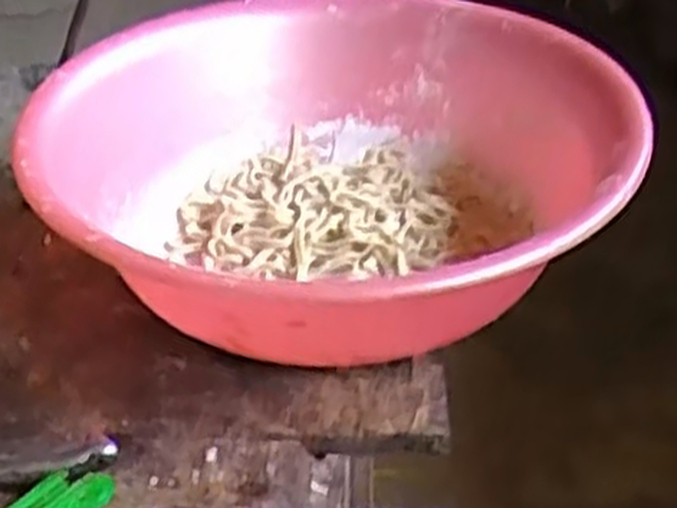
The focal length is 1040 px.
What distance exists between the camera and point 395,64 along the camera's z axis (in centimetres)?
85.9

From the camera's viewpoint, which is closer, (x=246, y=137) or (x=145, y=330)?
(x=145, y=330)

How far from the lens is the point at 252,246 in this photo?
727mm

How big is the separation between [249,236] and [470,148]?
218 millimetres

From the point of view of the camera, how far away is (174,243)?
2.494 feet

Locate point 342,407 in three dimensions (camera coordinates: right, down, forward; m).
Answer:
(0.003, 0.094, 0.632)

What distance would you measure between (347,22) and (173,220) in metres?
0.228

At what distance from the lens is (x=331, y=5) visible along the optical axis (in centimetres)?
85.9

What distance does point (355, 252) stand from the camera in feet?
2.331

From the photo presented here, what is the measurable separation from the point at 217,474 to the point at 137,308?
14.6 cm

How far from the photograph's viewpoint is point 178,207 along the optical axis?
80.4 cm

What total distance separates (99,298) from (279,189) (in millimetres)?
175

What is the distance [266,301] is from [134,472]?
129 mm

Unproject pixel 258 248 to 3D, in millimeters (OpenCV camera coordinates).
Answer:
(-56, -4, 722)

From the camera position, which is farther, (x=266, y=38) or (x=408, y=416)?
(x=266, y=38)

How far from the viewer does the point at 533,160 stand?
837 mm

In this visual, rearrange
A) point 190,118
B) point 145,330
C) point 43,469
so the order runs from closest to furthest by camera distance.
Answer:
point 43,469 < point 145,330 < point 190,118

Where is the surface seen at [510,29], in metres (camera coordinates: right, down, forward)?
(0.127, -0.166, 0.783)

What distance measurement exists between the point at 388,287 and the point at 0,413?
26.9 cm

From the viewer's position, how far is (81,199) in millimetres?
679

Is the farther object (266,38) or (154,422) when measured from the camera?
(266,38)

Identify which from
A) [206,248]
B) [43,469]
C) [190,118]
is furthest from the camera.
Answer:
[190,118]

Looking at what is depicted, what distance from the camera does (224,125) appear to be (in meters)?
0.845
